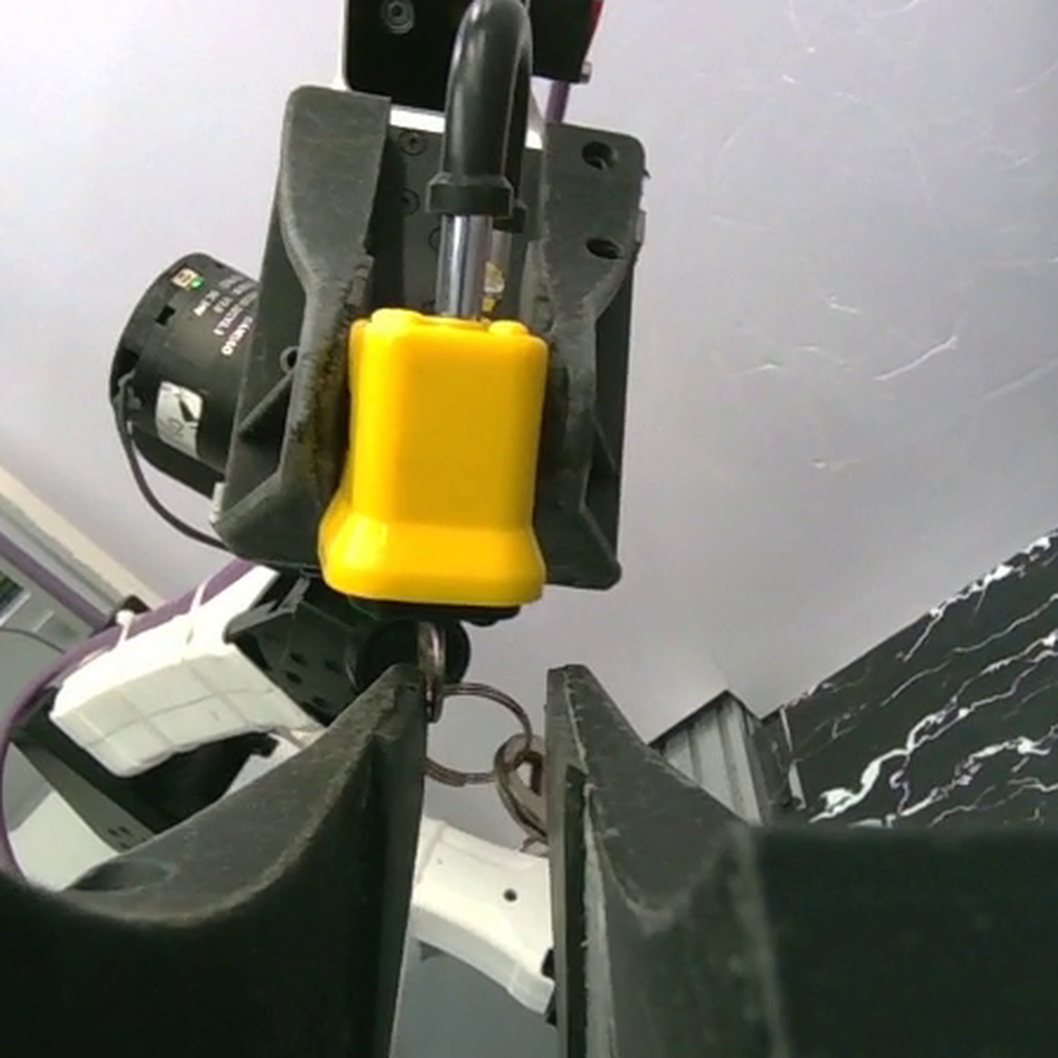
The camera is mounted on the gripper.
Input: The yellow padlock width, in centimetres? Use a full sentence.
Output: The real-world width of the yellow padlock is close to 2.3 centimetres.
Input: Okay, and how long is the yellow padlock, in centimetres? Use a full sentence.
Output: Physically, the yellow padlock is about 3.4 centimetres in length.
